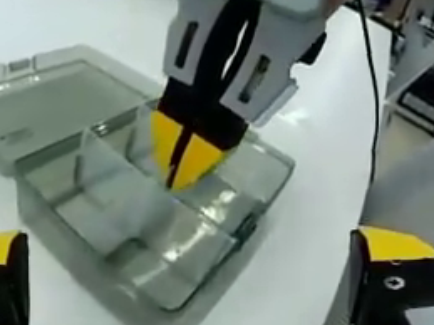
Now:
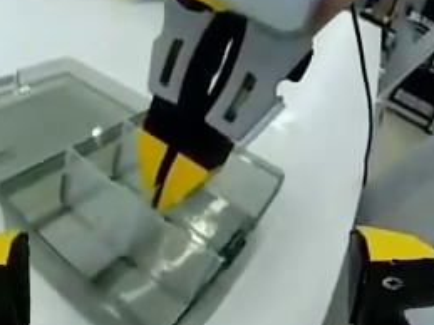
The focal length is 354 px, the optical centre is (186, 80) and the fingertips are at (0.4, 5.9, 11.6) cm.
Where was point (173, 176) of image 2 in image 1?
[188, 157]
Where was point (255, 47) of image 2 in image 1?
[269, 29]
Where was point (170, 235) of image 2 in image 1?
[182, 217]
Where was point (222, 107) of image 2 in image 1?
[236, 88]
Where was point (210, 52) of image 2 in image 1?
[225, 34]
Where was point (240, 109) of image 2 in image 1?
[254, 91]
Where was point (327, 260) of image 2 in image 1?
[334, 250]
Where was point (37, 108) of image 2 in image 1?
[53, 92]
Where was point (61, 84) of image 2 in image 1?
[76, 70]
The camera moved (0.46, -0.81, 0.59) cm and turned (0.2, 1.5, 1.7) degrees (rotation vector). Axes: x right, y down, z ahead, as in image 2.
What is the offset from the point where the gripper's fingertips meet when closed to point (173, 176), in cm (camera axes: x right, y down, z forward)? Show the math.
Match in image 1: (188, 157)
Lens distortion: small
Corrected for the turn = (188, 157) rotated by (-0.2, -1.5, -1.7) degrees = (181, 158)
Parallax in y = 158 − 176 = -18 px
Pixels from centre = 158 − 80 = 78 px
Depth = (focal length × move down − pixels from centre × move ahead) ÷ parallax = (354 × (-0.81) − 78 × 0.59) ÷ (-18) = (-286.74 − 46.02) ÷ (-18) = -332.76 ÷ (-18) = 18.5 cm
Right of the camera ≈ -0.7 cm
Down from the camera ≈ 5.2 cm
From the fingertips = (right, down, depth) − fingertips = (-0.7, 5.2, 18.5) − (0.4, 5.9, 11.6) = (-1.1, -0.7, 6.9) cm
Between the fingers? no
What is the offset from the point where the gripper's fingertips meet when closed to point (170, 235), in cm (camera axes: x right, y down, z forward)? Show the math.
Match in image 1: (182, 217)
Lens distortion: too large to triangulate
Depth ≈ 17.0 cm
Right of the camera ≈ -0.8 cm
Down from the camera ≈ 8.0 cm
From the fingertips = (right, down, depth) − fingertips = (-0.8, 8.0, 17.0) − (0.4, 5.9, 11.6) = (-1.2, 2.1, 5.4) cm
Between the fingers? no
